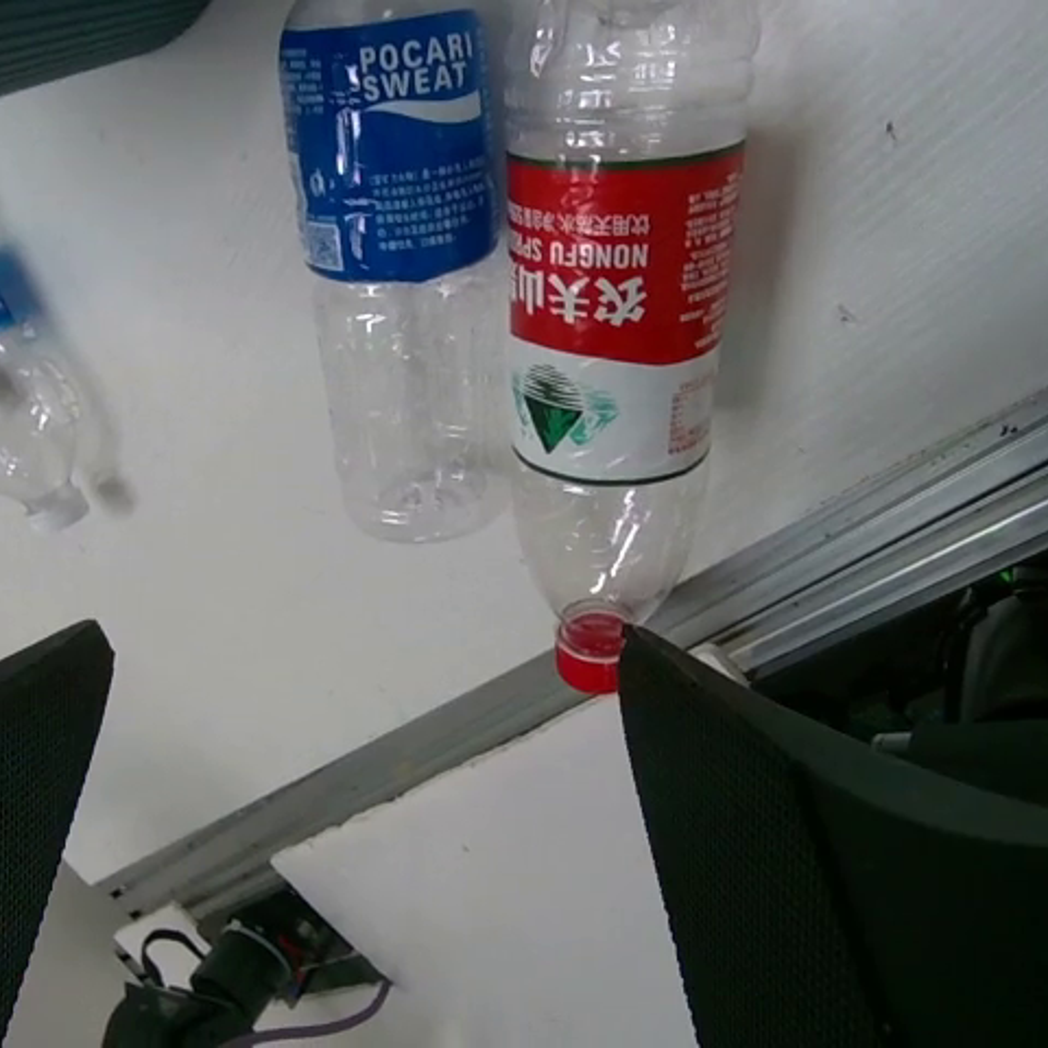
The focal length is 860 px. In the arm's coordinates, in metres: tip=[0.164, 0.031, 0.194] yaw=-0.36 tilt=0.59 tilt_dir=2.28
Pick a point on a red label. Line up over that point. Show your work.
Red label: pixel (618, 245)
Spot straight below the gripper: (603, 378)
Error right in the image ≈ -0.001 m
Error up in the image ≈ 0.036 m
Image right, in the arm's axes = (cos(yaw), sin(yaw)) = (cos(-0.36), sin(-0.36)) = (0.936, -0.352)
Image up, in the arm's axes = (-sin(yaw), cos(yaw)) = (0.352, 0.936)
Move = error right × image right + error up × image up = -0.001 × (0.936, -0.352) + 0.036 × (0.352, 0.936) = (0.012, 0.034) m
Goal = tip + move = (0.164, 0.031) + (0.012, 0.034) = (0.176, 0.065) m
Distance to move = √(0.012² + 0.034²) = 0.036 m
Lined up already (within 0.02 m)? 0.036 ≥ 0.02, so no
